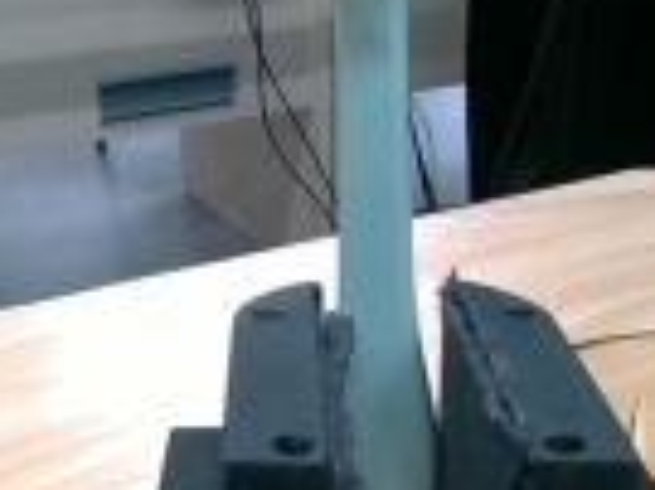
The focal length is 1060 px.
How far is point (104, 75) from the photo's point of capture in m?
1.58

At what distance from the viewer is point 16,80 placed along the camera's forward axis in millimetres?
1514

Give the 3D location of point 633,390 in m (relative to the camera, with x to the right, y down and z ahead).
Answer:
(0.047, 0.023, 0.165)

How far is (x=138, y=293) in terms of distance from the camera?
16.50 inches

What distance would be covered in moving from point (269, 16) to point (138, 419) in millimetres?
1393

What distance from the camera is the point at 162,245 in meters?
2.16

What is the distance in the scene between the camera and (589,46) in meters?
1.46

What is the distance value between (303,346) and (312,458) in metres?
0.02

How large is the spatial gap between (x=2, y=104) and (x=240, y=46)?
0.38 meters

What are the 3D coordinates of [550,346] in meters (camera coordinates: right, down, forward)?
(0.019, 0.009, 0.092)

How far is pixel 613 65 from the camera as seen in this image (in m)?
1.50

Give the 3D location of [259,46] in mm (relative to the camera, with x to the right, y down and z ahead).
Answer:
(-109, -310, 1675)

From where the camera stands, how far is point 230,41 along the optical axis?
1.66 meters

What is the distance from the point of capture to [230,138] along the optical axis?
82.93 inches

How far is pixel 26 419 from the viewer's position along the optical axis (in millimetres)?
330
